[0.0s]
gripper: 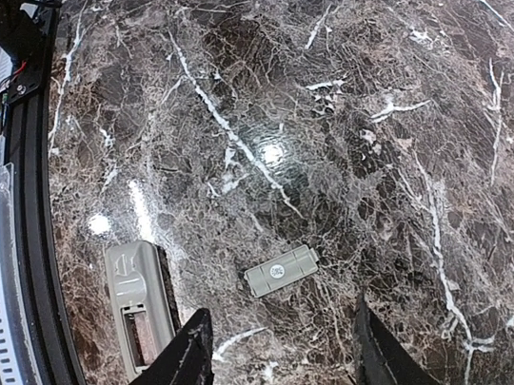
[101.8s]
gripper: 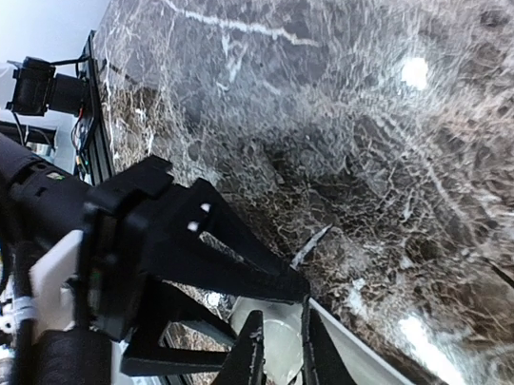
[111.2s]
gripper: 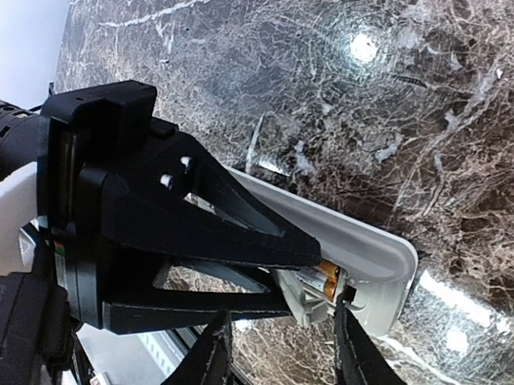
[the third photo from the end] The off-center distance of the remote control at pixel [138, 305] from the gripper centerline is 11 centimetres to the left.
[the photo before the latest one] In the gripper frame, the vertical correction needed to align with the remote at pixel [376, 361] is 5 centimetres down.
